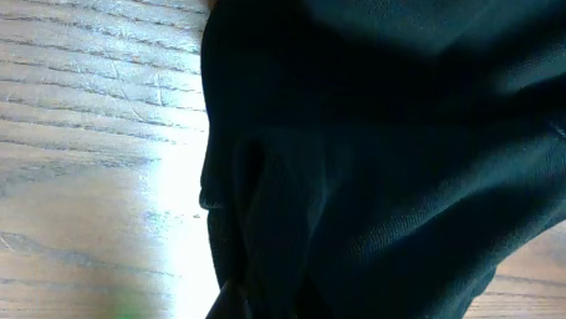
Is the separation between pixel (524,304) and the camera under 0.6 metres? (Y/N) Y
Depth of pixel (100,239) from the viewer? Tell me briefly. Relative to the camera, pixel (100,239) sits at a depth of 0.175 metres.
